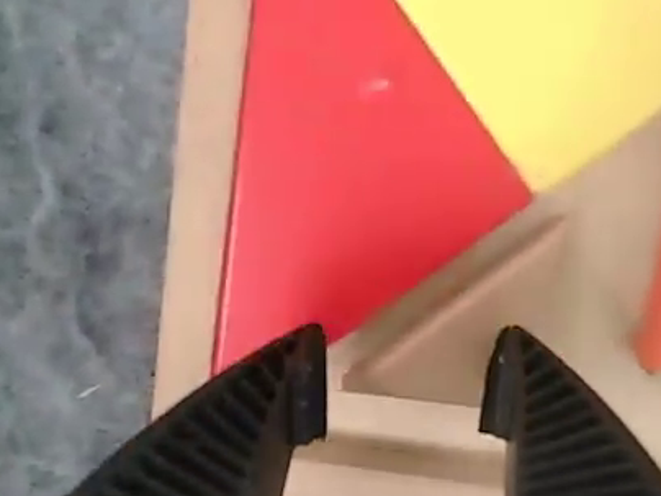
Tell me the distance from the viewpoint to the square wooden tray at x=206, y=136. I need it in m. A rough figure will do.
0.12 metres
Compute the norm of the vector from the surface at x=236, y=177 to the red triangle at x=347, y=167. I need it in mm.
18 millimetres
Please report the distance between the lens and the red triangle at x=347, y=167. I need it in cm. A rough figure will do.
12 centimetres
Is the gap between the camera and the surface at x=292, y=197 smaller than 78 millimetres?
No
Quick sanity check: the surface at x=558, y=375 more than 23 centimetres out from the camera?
No
